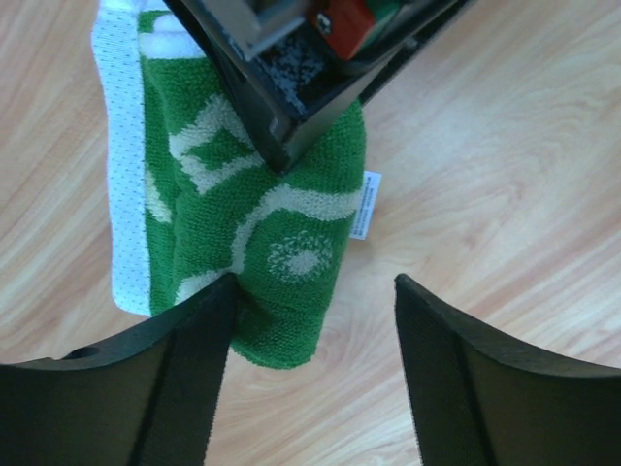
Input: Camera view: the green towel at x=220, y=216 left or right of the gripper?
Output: The answer is left.
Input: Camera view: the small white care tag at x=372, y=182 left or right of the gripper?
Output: The answer is right.
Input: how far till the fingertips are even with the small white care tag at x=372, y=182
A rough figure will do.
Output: That'd be 4 centimetres.
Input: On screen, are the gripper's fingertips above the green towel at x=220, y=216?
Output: No.
